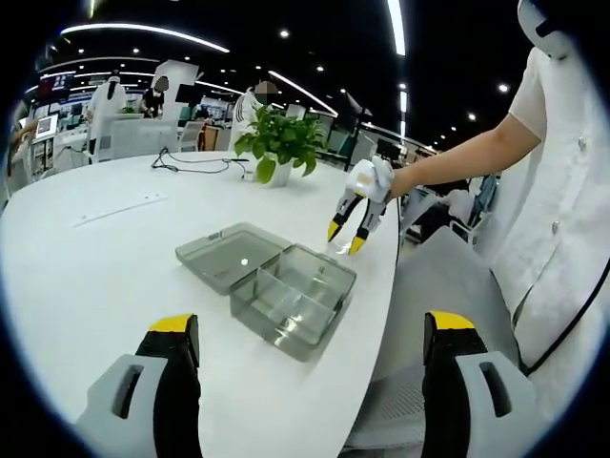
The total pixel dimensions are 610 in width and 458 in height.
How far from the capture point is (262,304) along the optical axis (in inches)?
10.01

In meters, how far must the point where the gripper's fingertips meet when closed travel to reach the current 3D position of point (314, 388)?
0.122

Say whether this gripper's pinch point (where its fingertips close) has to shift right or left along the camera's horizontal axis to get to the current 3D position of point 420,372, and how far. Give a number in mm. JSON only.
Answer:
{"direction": "right", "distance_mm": 124}

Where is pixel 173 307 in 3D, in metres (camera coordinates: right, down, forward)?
(-0.169, 0.100, 0.195)

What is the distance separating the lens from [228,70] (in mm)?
3774

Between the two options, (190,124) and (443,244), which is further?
(190,124)

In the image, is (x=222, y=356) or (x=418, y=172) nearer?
(x=222, y=356)

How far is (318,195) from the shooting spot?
83.0 centimetres

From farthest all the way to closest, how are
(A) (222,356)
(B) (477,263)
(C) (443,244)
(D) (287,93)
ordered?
(D) (287,93) → (C) (443,244) → (B) (477,263) → (A) (222,356)

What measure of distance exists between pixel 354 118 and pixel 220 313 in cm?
232.8

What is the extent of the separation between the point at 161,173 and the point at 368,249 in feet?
2.463

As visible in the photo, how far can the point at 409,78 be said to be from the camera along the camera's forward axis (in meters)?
2.750

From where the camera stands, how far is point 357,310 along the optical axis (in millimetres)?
292

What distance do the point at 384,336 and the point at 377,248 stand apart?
0.945 feet

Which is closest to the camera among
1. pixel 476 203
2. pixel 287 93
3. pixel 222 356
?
pixel 222 356

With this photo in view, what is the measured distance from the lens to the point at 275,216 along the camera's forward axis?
0.522 m

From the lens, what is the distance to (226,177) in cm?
70.7

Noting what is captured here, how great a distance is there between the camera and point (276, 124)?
664mm

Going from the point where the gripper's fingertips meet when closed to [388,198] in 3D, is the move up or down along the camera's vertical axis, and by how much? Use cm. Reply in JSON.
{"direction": "up", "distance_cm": 11.6}

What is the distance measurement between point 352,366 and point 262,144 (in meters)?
0.686

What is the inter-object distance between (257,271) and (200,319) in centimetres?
9.8

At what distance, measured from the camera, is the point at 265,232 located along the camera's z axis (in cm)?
36.5

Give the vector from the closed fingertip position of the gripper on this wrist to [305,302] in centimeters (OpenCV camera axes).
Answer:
(-0.9, 5.1, 16.4)

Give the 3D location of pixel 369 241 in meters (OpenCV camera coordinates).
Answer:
(0.169, 0.040, 0.549)

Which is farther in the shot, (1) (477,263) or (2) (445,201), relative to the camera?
(2) (445,201)

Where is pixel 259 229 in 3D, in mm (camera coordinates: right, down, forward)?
(-93, 3, 369)

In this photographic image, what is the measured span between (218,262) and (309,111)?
18.673ft
